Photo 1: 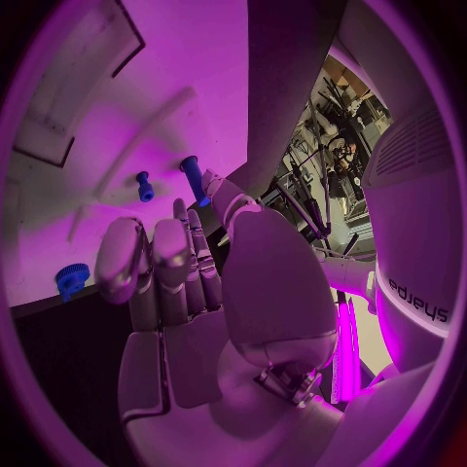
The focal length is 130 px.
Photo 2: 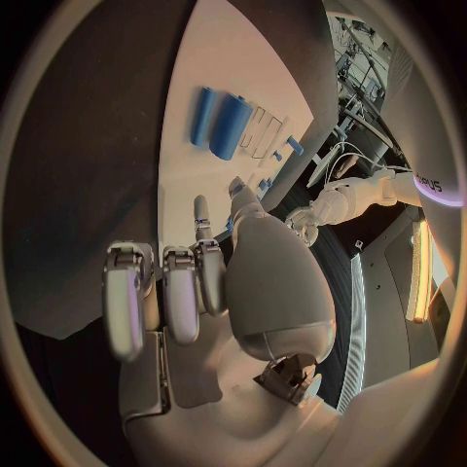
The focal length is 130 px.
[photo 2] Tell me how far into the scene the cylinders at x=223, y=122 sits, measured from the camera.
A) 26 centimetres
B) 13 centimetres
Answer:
B)
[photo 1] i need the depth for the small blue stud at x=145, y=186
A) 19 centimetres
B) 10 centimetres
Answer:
B)
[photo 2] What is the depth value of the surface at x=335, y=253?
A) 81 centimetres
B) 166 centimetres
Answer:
B)
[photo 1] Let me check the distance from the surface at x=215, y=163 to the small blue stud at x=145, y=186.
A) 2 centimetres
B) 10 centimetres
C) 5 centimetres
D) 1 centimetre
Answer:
B)
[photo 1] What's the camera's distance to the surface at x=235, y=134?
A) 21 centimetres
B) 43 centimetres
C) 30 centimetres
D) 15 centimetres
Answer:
D)
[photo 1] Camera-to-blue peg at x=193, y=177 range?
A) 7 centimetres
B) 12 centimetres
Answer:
B)
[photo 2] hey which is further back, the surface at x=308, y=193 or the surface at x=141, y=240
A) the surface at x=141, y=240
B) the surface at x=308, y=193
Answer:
B)
